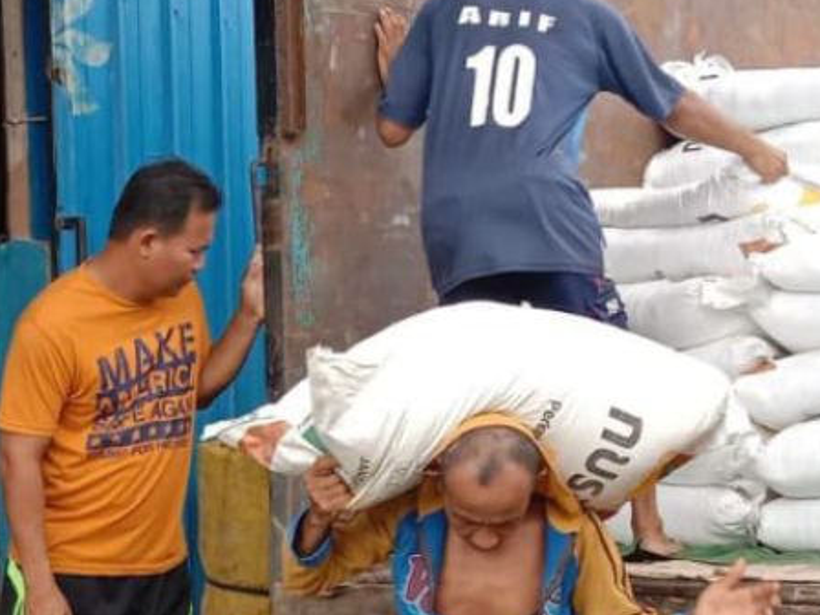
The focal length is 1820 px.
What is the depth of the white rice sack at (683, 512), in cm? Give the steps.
Edges: (609, 517), (757, 523)
True size: about 28.9 cm
Apparent size = sqrt((757 - 609)^2 + (523 - 517)^2) = 148 px
Depth = focal length * true size / apparent size = 1820 * 28.9 / 148 = 355.4 cm
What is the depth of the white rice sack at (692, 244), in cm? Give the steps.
Edges: (606, 259), (776, 241)
True size: about 36.2 cm
Apparent size = sqrt((776 - 606)^2 + (259 - 241)^2) = 171 px
Depth = focal length * true size / apparent size = 1820 * 36.2 / 171 = 385.3 cm
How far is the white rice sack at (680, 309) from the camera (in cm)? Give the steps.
Edges: (627, 327), (746, 308)
True size: about 25.0 cm
Apparent size = sqrt((746 - 627)^2 + (327 - 308)^2) = 121 px
Depth = focal length * true size / apparent size = 1820 * 25.0 / 121 = 376.0 cm
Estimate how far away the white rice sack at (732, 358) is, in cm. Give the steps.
Edges: (685, 351), (780, 353)
True size: about 19.0 cm
Apparent size = sqrt((780 - 685)^2 + (353 - 351)^2) = 95 px
Depth = focal length * true size / apparent size = 1820 * 19.0 / 95 = 364.0 cm
